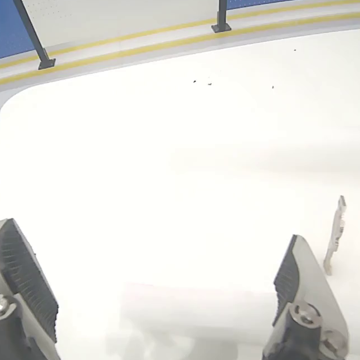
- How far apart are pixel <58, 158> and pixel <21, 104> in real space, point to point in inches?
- As the crow flies, pixel <58, 158> to pixel <21, 104> is 5.6 inches.
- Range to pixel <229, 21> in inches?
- Looking through the camera, pixel <229, 21> is about 95.0 inches away.
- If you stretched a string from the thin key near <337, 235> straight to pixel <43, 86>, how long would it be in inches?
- The vector from the thin key near <337, 235> to pixel <43, 86> has a length of 15.6 inches.
